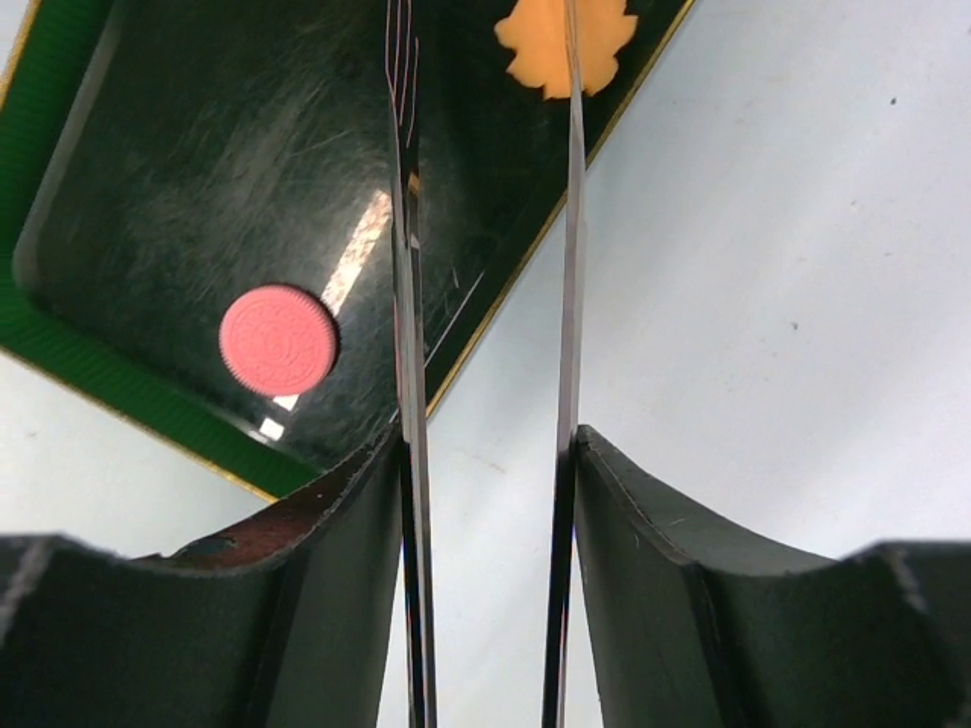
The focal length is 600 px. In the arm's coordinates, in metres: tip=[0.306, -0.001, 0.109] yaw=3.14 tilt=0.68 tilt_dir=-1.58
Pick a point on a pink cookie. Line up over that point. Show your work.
Pink cookie: pixel (278, 332)
Where the gripper would land: (489, 360)
Gap right in the picture ~ -0.082 m
Gap up in the picture ~ 0.014 m
Picture right, in the arm's axes = (cos(yaw), sin(yaw)) = (cos(3.14), sin(3.14)) = (-1.000, 0.002)
Picture up, in the arm's axes = (-sin(yaw), cos(yaw)) = (-0.002, -1.000)
Move = gap right * picture right + gap up * picture up = -0.082 * (-1.000, 0.002) + 0.014 * (-0.002, -1.000) = (0.082, -0.014) m
Target = tip + move = (0.306, -0.001) + (0.082, -0.014) = (0.388, -0.015) m
Distance to move = sqrt(0.082**2 + (-0.014)**2) = 0.083 m
Lined up to begin with (within 0.02 m)? 0.083 >= 0.02, so no
